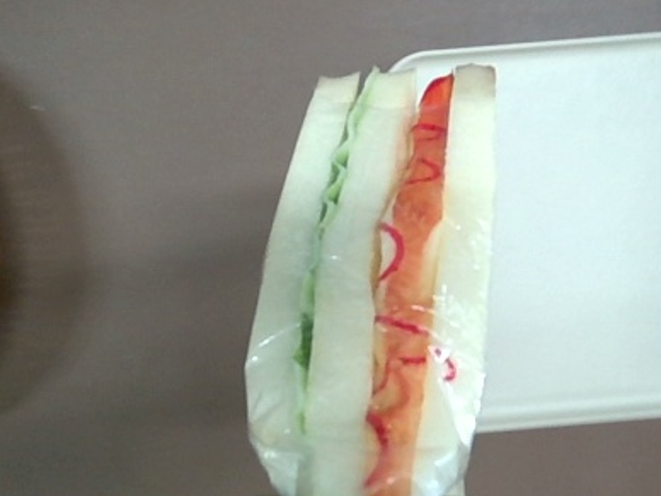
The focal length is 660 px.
distance from camera to pixel <355, 184>: 15.8 cm
the sandwich at <375, 350> camera depth: 13.1 cm
estimated depth of pixel <229, 490>: 50.6 cm
measured depth of pixel <41, 19>: 45.6 cm
measured depth of pixel <648, 406>: 45.7 cm
